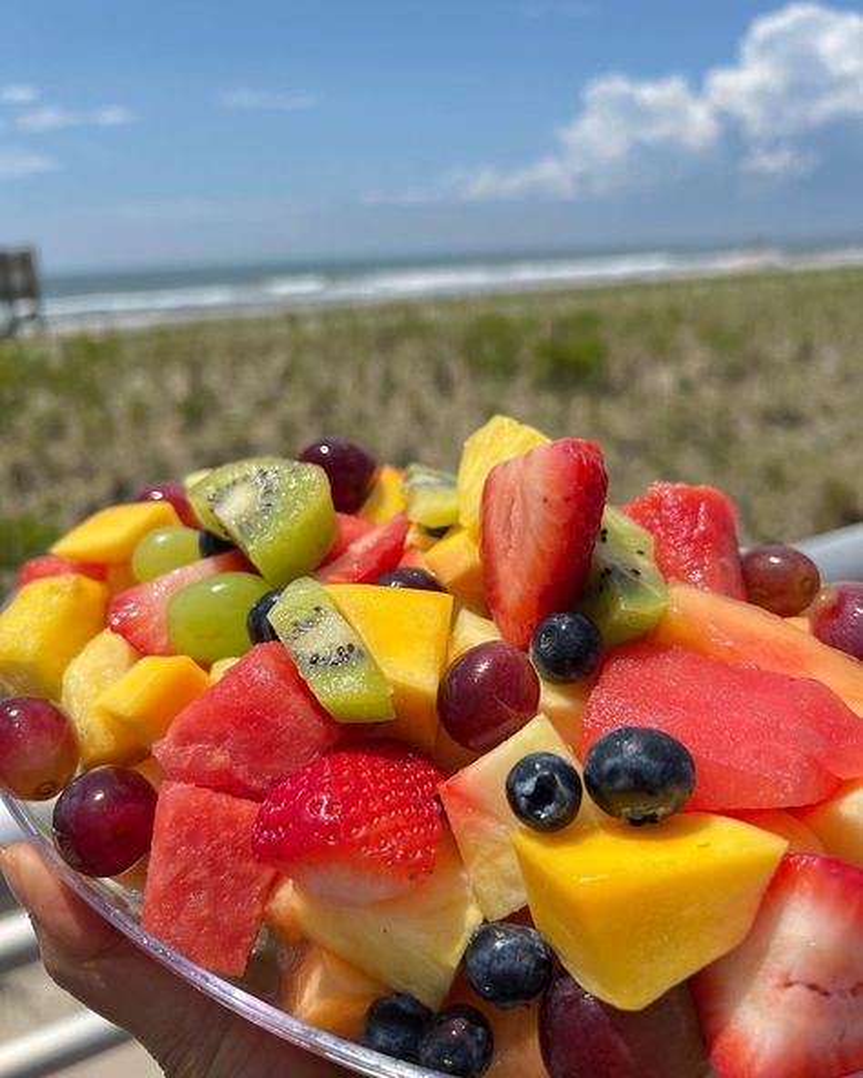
The depth of the kiwi slice at (330, 654) is 26.5 centimetres.
Of the pair the watermelon chunk at (204, 878) and the mango cube at (647, 900), the one farther out is the watermelon chunk.
The image puts the blueberry at (639, 774) at a depth of 23.1 centimetres.
Measured point to point, the strawberry at (539, 532) and the blueberry at (639, 774) are 5.6 centimetres apart.
For the red grape at (619, 1037) versus the strawberry at (539, 532), the deeper object is the strawberry.
Point (680, 696) is at a depth of 25.8 centimetres.
The range from the camera to point (572, 547) is 27.5 centimetres.
